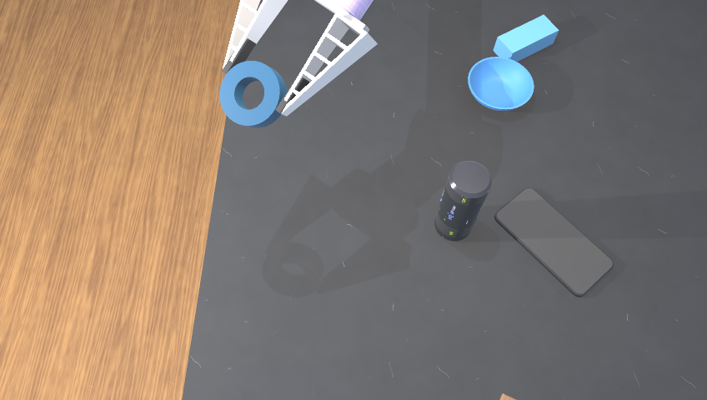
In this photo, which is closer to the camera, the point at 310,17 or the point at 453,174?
the point at 453,174

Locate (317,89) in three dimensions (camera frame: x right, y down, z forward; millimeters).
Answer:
(-35, -107, 616)

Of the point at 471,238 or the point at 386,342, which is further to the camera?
the point at 471,238

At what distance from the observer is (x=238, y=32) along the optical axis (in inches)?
24.69

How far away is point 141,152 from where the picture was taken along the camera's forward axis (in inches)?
64.47

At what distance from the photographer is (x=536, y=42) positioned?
101.8 centimetres

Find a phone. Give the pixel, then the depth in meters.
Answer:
(554, 242), 0.875 meters

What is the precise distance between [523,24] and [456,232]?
400 mm

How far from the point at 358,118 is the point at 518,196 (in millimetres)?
265

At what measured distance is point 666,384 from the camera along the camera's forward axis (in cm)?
79.6

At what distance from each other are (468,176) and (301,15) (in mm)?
468

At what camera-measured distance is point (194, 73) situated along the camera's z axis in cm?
176.4

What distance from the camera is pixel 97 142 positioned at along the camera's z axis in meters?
1.649

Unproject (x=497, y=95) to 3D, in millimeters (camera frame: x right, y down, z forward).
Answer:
(226, -164, 997)

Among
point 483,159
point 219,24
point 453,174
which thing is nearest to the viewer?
point 453,174

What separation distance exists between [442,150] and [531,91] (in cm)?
16.8

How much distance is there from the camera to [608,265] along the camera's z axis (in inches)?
33.90

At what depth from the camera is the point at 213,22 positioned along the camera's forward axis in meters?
1.855

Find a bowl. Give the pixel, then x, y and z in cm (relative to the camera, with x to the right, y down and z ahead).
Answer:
[500,83], at (23.4, -18.5, 100.8)
